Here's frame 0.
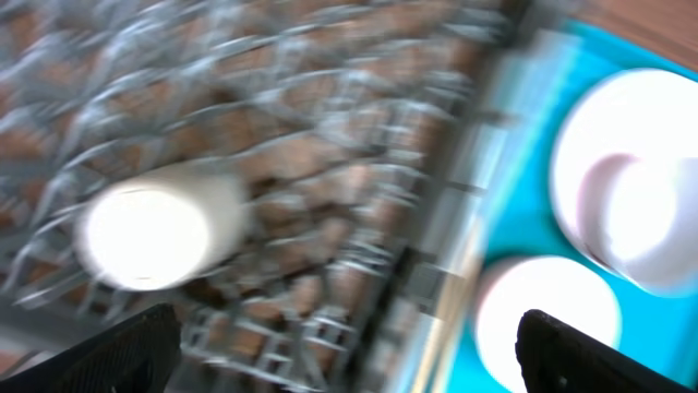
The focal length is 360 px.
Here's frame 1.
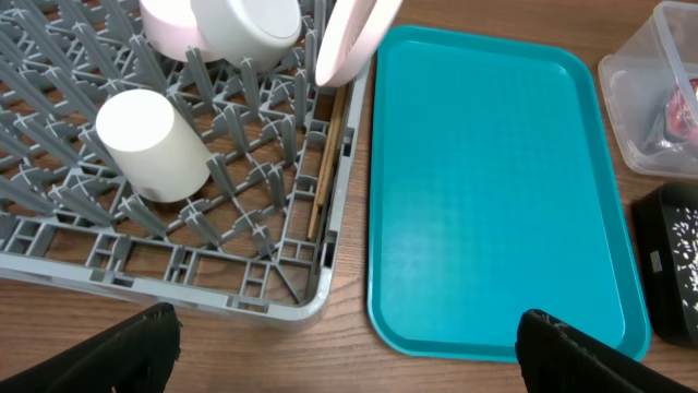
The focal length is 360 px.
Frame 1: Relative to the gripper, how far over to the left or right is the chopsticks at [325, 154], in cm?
Close to 2.6 centimetres to the left.

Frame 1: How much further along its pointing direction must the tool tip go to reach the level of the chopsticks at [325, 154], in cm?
29.2 centimetres forward.

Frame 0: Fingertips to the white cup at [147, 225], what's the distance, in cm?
About 12.5 centimetres straight-line.

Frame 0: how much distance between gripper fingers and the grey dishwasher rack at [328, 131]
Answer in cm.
Close to 20.8 centimetres.

